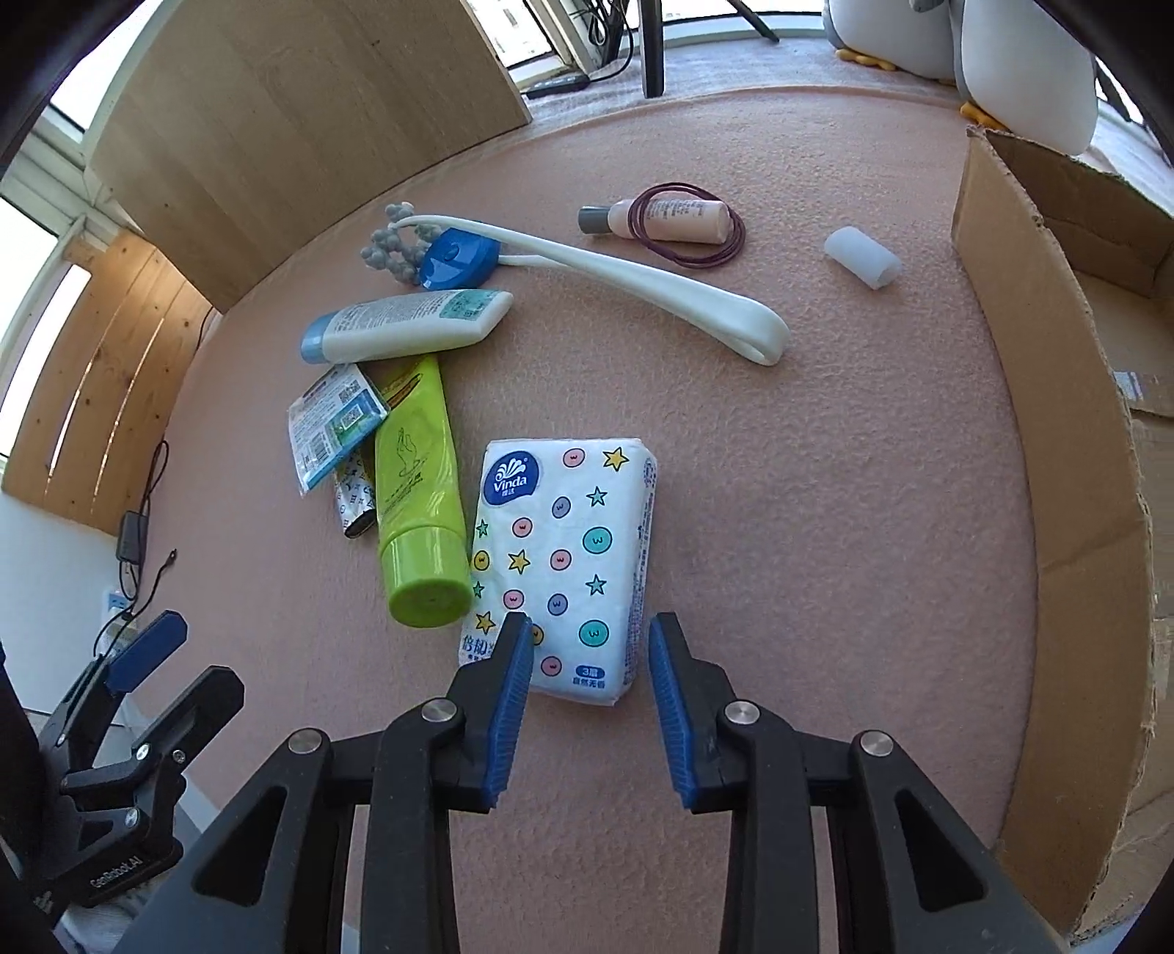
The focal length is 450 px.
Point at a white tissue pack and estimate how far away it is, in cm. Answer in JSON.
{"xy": [564, 511], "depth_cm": 13.0}
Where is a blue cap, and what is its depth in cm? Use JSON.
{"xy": [458, 260], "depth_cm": 21.3}
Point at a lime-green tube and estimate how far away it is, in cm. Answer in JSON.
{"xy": [417, 494], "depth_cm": 14.7}
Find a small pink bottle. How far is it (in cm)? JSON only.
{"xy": [670, 220], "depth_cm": 16.5}
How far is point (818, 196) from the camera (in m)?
0.160
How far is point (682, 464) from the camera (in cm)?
15.1
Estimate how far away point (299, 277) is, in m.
0.363
